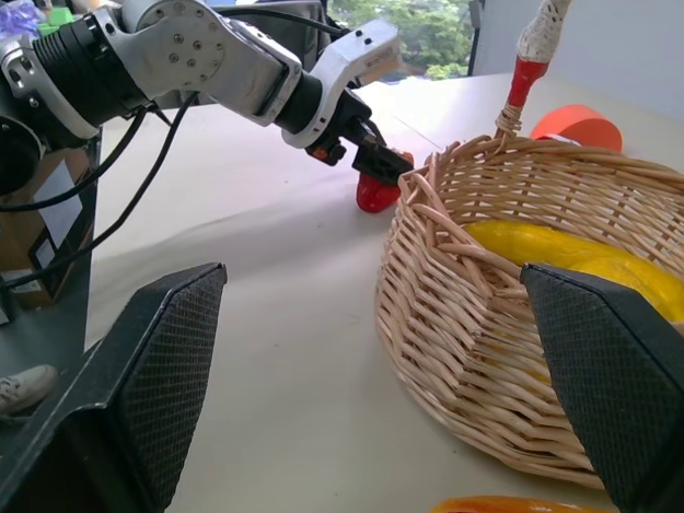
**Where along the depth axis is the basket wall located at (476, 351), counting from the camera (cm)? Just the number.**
18.1

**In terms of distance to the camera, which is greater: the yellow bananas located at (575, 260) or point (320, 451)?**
yellow bananas located at (575, 260)

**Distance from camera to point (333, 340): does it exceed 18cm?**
yes

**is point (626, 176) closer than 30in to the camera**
yes

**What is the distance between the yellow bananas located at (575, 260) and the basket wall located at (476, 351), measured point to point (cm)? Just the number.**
15.1

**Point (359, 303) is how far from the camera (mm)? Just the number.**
296

